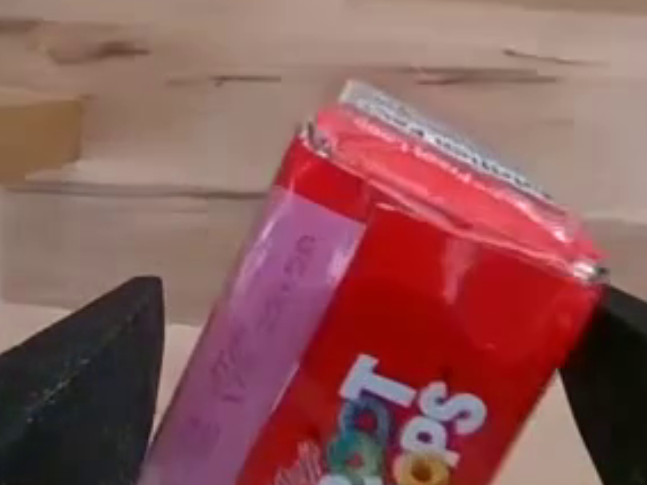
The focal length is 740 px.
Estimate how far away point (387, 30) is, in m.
0.206
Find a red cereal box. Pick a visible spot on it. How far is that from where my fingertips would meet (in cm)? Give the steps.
Where the fingertips would meet: at (366, 303), depth ~ 10.9 cm
Red cereal box: at (405, 305), depth ~ 8.3 cm
Ahead = object depth - fingertip depth = 8.3 - 10.9 = -2.6 cm
Right of the fingertips ~ 0.2 cm
Down from the fingertips ~ -0.4 cm
Straight-line distance = sqrt(ahead**2 + right**2 + down**2) = sqrt((-2.6)**2 + 0.2**2 + (-0.4)**2) = 2.6 cm
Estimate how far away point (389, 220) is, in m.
0.082
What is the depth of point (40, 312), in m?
0.232
